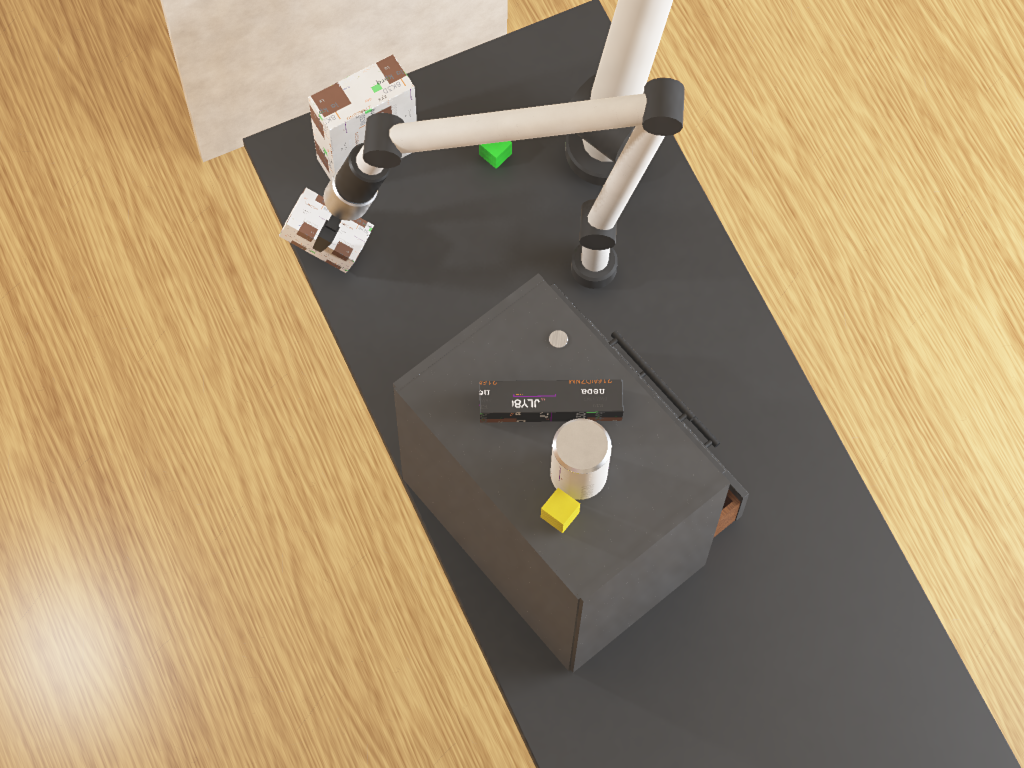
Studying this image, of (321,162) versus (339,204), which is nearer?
(339,204)

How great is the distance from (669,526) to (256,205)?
159.5 centimetres

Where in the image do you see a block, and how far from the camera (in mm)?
(560,510), 2857 mm

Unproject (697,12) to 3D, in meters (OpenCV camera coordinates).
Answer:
(0.365, -0.732, 4.397)

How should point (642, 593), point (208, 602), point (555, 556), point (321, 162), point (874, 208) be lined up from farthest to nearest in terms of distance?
point (874, 208), point (208, 602), point (321, 162), point (642, 593), point (555, 556)

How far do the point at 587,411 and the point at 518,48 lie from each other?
87.3 cm

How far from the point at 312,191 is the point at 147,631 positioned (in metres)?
0.99

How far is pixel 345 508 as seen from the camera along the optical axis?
400.5cm

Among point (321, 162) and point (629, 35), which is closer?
point (629, 35)

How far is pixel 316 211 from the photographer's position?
3.32 meters

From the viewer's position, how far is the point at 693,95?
4.33m

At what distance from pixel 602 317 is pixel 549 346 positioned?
42.2cm

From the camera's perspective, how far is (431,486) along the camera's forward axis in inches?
124.22

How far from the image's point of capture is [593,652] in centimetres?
317.1

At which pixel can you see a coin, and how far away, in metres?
(558, 339), 2.982 metres

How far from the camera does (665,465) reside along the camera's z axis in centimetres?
291.9

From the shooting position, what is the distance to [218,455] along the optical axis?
4.04 metres

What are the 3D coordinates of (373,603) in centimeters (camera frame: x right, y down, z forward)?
(-24.4, 38.7, 394.0)

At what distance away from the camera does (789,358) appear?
3368 millimetres
